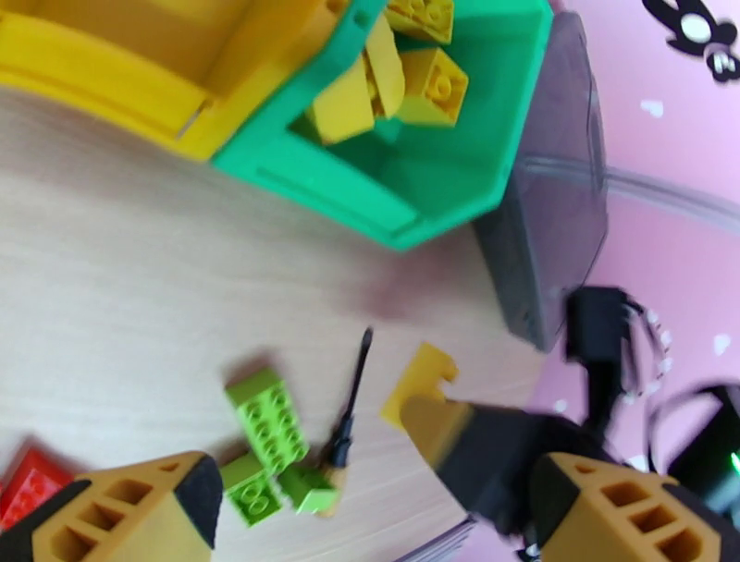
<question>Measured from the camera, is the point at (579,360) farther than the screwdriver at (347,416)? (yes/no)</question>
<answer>no</answer>
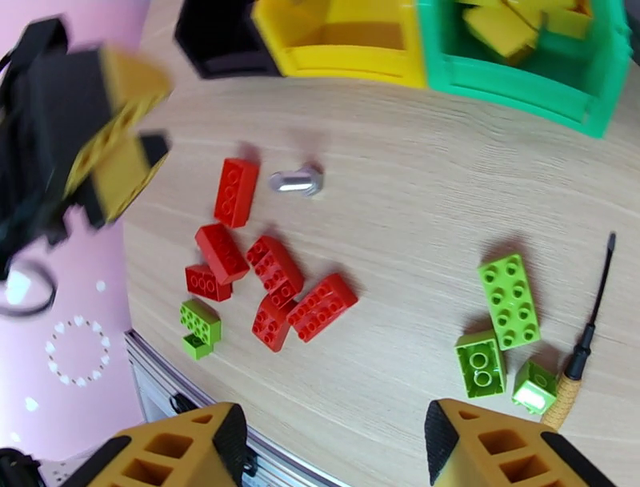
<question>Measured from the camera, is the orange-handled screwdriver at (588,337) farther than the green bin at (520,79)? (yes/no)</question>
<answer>yes</answer>
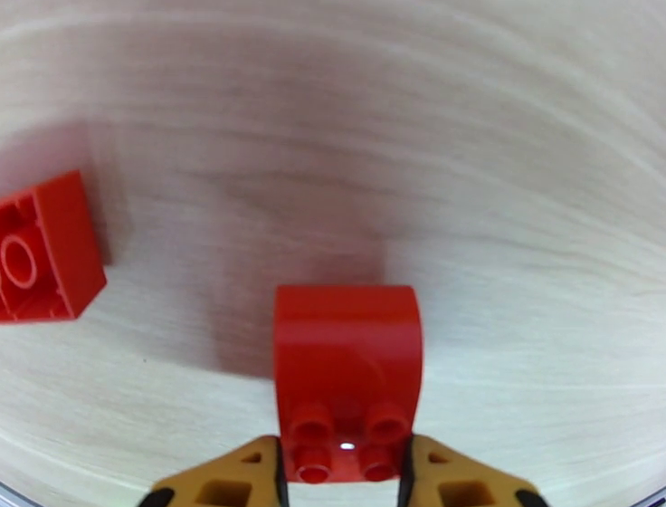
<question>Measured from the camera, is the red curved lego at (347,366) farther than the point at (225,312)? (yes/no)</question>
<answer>no</answer>
